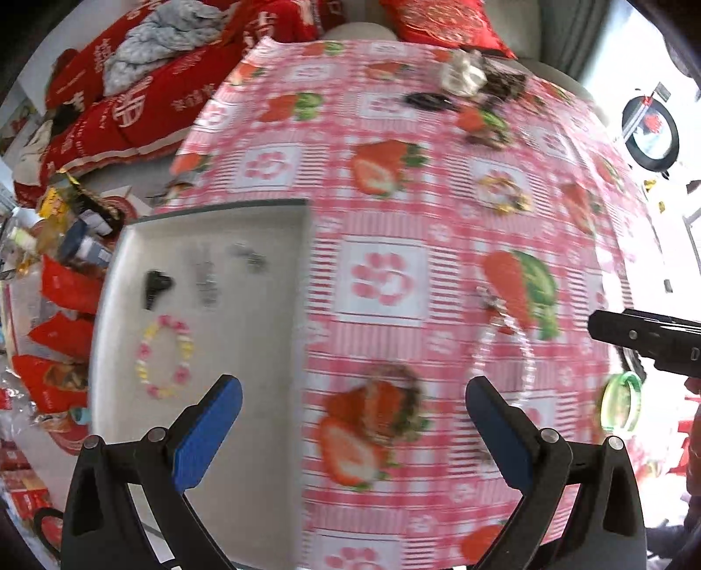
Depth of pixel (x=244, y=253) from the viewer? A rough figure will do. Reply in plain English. The camera sees pixel (x=244, y=253) at a depth of 22 centimeters.
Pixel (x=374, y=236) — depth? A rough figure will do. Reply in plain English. The range from the camera to pixel (x=374, y=236) is 22 centimeters.
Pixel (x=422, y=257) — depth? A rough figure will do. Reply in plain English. From where the picture was taken, pixel (x=422, y=257) is about 21 centimeters away.
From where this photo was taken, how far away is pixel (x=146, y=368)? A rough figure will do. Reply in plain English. Measured from the camera, pixel (x=146, y=368) is 19 centimeters away.
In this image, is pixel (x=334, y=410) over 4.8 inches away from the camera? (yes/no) yes
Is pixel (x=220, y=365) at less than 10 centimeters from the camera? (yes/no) no
